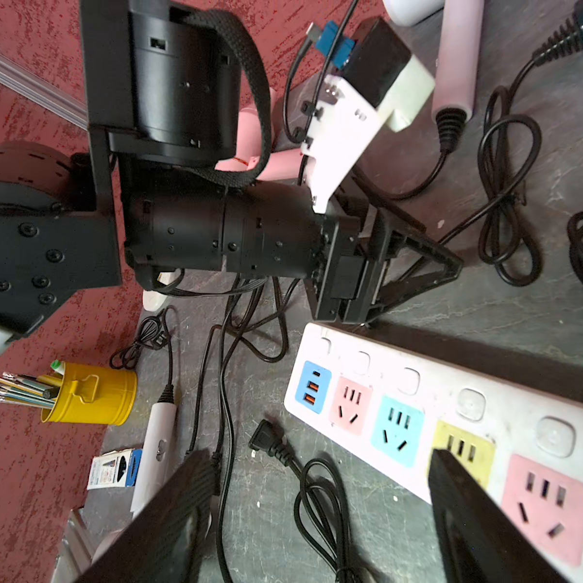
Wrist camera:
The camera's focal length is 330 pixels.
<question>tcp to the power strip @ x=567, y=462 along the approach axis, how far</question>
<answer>44 mm in the pointing direction.</answer>
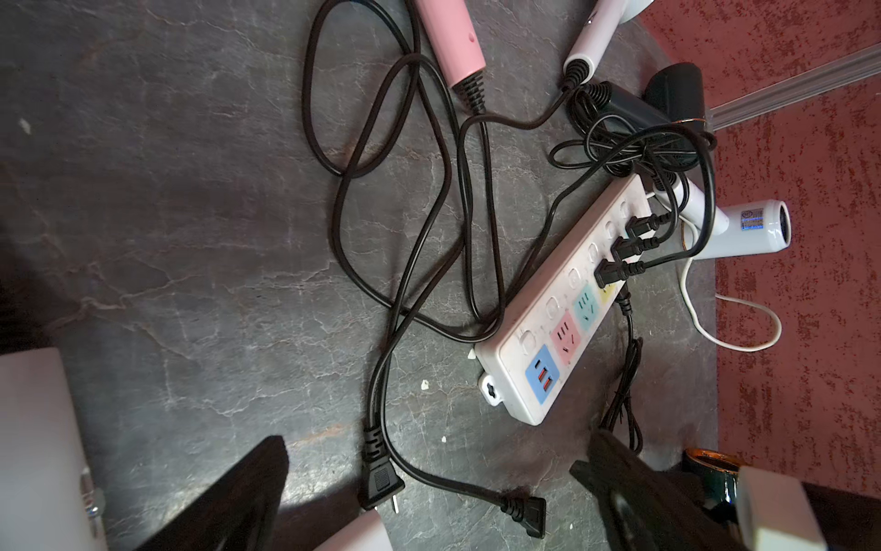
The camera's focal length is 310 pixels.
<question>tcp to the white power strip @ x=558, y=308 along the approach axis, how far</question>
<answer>166 mm in the pointing direction.</answer>
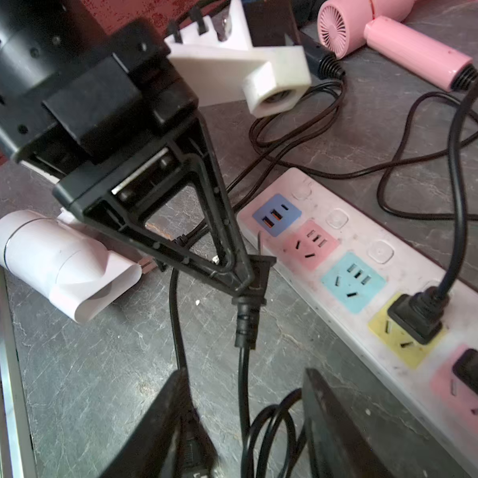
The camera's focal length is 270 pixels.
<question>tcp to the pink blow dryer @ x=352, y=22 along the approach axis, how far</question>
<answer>351 mm in the pointing direction.</answer>
